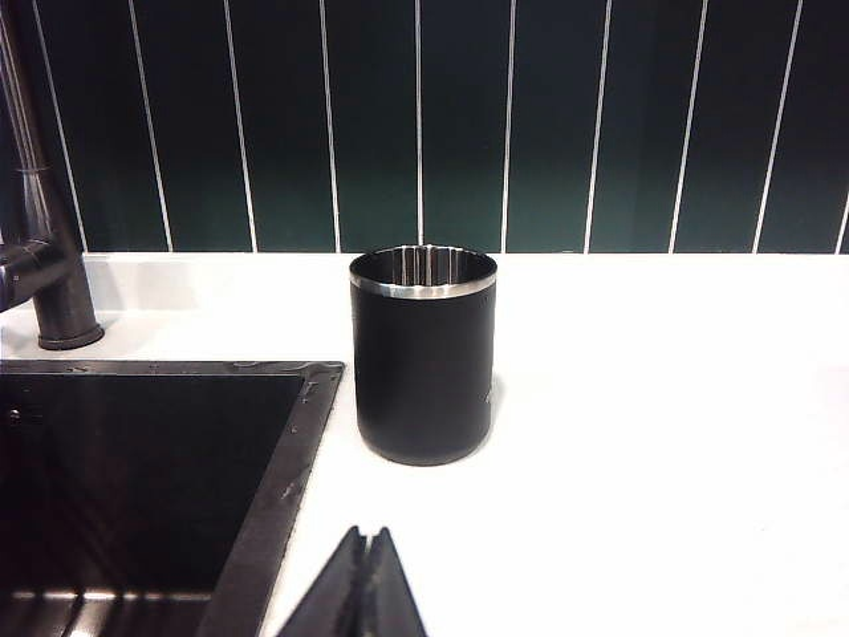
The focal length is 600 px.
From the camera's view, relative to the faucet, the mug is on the right.
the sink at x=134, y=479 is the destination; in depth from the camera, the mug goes farther
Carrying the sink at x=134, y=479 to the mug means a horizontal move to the right in the frame.
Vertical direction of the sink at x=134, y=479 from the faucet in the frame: down
